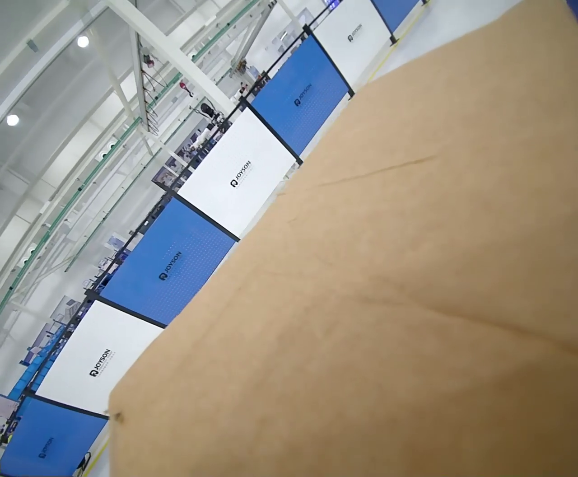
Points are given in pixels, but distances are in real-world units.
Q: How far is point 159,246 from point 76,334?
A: roughly 1.28 m
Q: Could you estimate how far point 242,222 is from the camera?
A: roughly 2.90 m
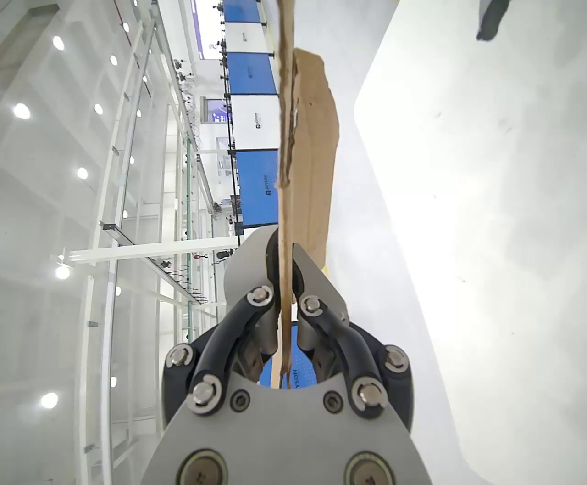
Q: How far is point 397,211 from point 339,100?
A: roughly 2.10 m
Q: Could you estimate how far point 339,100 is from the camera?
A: roughly 2.13 m
